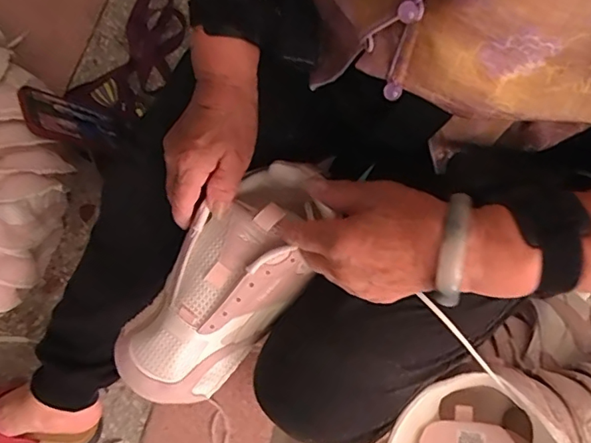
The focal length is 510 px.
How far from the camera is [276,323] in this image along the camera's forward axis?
0.442 meters

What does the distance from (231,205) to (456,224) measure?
0.655 ft

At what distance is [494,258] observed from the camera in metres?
0.276

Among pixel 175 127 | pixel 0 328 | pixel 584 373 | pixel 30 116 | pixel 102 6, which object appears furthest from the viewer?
pixel 102 6

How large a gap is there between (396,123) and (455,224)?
0.100 metres

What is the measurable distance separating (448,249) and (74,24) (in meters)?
0.901

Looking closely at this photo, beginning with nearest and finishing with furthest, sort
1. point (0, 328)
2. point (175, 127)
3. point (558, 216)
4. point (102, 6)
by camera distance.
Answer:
point (558, 216) → point (175, 127) → point (0, 328) → point (102, 6)

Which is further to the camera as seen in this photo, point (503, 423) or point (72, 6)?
point (72, 6)

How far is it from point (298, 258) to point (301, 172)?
0.074 m

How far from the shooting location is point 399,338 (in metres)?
0.367

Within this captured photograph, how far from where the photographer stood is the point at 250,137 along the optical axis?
399mm

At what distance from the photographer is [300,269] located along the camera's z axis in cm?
41.7

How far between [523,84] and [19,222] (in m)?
0.660

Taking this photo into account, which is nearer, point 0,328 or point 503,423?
point 503,423

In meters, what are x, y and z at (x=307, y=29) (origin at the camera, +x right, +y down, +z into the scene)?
(0.009, -0.147, 0.390)

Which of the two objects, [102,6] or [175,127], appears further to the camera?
[102,6]

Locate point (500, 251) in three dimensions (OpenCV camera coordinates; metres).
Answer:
(0.110, 0.016, 0.273)

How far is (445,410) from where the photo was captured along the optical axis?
47.6cm

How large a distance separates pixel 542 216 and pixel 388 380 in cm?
16.9

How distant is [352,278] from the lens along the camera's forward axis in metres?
0.312

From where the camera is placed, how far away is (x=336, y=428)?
1.312ft

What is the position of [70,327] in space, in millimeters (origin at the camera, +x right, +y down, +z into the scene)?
(-253, 120, 579)

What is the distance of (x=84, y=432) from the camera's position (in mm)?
680
